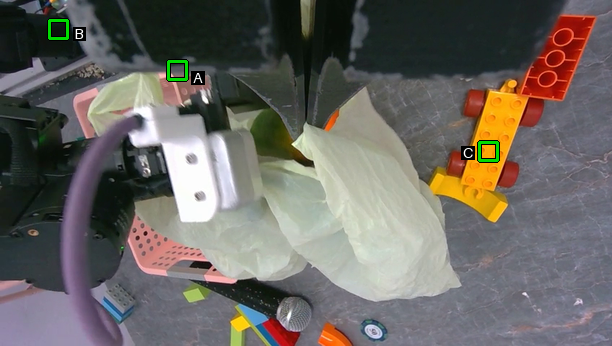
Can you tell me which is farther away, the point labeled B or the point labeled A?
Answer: The point labeled B
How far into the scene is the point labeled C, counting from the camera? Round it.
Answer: 12 inches
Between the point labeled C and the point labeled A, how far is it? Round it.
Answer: 13 inches
